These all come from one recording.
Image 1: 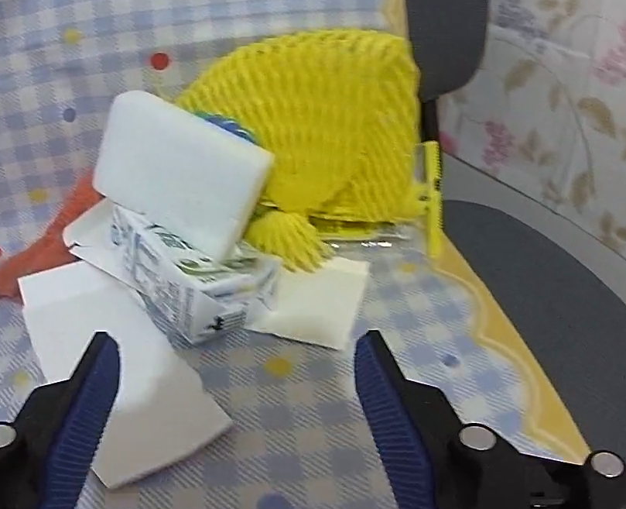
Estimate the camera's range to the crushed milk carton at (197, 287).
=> About 0.24 m.
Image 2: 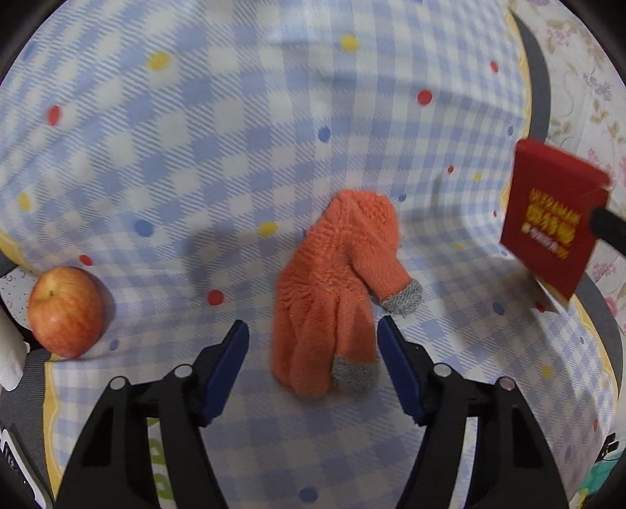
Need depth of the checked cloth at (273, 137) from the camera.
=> It's 0.13 m away.
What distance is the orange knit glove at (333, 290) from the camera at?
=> That's 0.15 m.
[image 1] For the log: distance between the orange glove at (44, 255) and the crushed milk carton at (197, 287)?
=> ~0.15 m
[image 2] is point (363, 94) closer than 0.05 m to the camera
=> nope
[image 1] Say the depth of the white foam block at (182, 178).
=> Somewhere near 0.27 m.
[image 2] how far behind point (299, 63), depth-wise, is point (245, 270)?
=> Just about 0.09 m.
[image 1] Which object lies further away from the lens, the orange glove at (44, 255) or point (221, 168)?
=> Looks like the orange glove at (44, 255).
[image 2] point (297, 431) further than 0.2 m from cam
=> nope
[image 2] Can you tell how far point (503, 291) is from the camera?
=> 0.18 m from the camera.
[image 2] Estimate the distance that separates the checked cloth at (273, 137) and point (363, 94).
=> Roughly 0.07 m in a straight line.
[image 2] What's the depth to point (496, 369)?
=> 0.12 m from the camera.
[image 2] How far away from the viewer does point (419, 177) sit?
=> Somewhere near 0.20 m.
